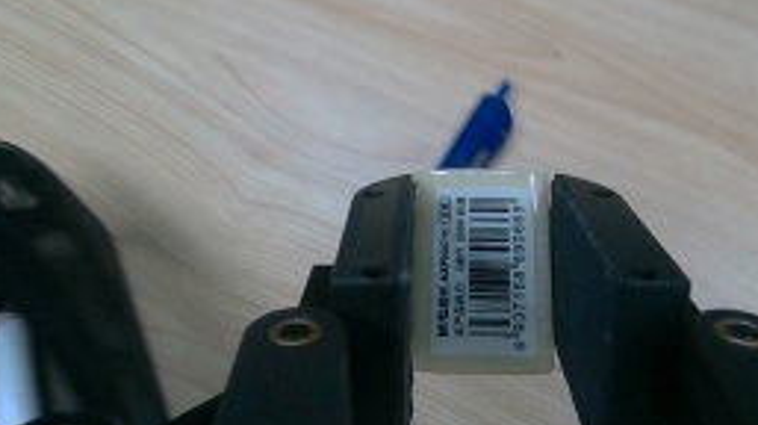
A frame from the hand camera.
Query: What's the grasp width for the white label?
Result: 0.016m
Query: Which is at less depth: the blue pen or the white label?
Result: the white label
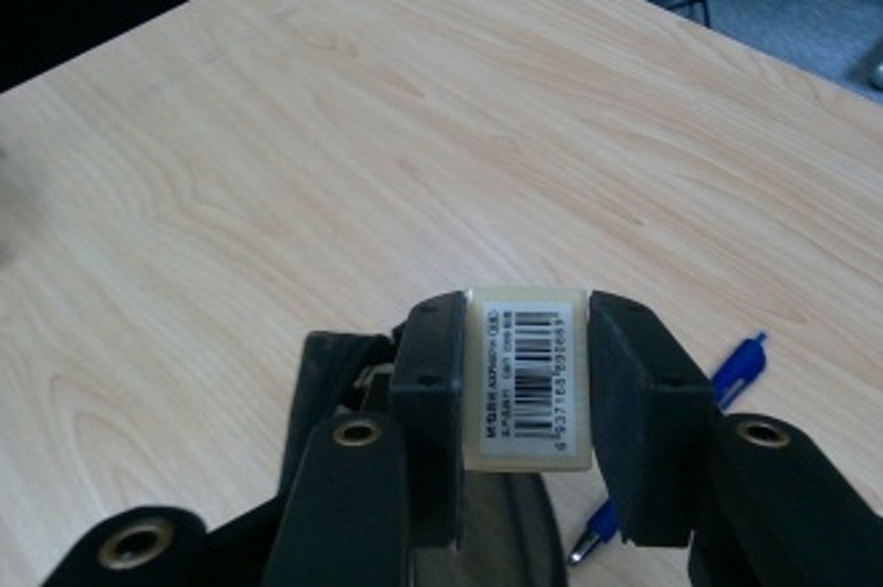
Query: Which is at less depth: the small white eraser or the blue pen seen at (x=745, y=364)?
Result: the small white eraser
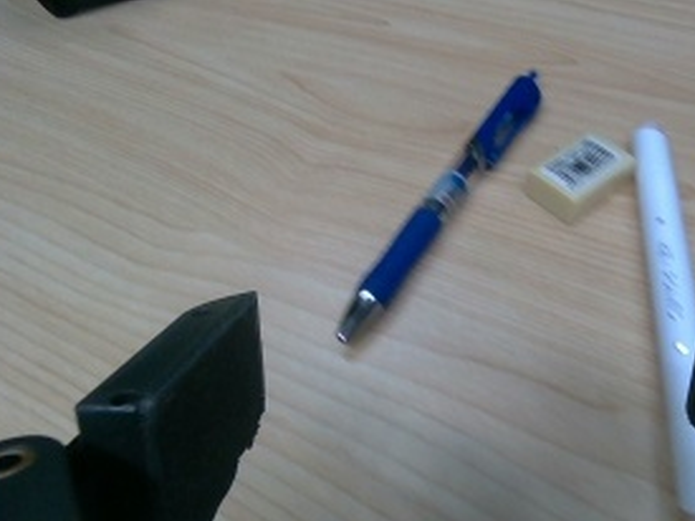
Query: Which is at less depth: the blue pen or the small eraser?
Result: the small eraser
